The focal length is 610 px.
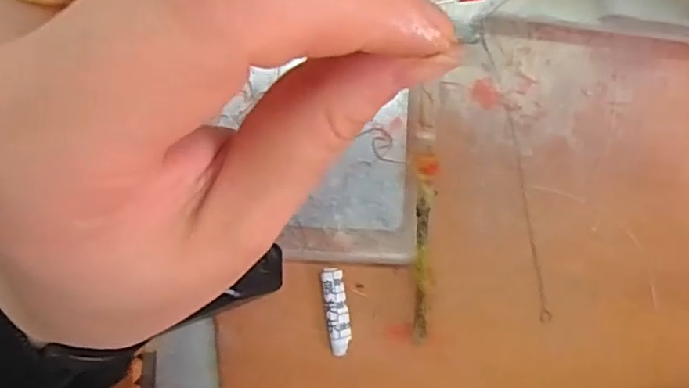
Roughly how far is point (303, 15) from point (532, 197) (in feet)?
0.63

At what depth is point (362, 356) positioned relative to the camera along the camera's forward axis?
0.26m

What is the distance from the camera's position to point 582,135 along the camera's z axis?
0.25m

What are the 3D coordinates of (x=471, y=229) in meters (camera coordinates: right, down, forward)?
(0.053, 0.015, 0.254)

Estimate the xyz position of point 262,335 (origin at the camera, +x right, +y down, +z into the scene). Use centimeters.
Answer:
(-3.4, 5.8, 25.3)

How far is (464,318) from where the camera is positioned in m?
0.26

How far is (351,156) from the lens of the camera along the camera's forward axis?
249mm

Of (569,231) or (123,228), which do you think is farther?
(569,231)

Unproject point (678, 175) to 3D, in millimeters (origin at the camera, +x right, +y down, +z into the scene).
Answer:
(137, -8, 251)

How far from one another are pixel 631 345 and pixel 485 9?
0.15 metres

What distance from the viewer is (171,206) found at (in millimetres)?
112

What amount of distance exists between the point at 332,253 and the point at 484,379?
3.31 inches

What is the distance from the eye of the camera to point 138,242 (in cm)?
10.8

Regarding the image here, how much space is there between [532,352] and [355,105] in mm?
185

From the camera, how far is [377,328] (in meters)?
0.26

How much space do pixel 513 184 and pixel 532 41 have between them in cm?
5.9

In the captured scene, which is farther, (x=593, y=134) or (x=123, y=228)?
(x=593, y=134)

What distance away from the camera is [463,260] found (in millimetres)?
255

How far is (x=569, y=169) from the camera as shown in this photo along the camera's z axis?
0.25m

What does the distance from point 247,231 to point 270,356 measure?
145 millimetres

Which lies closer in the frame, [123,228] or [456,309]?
[123,228]
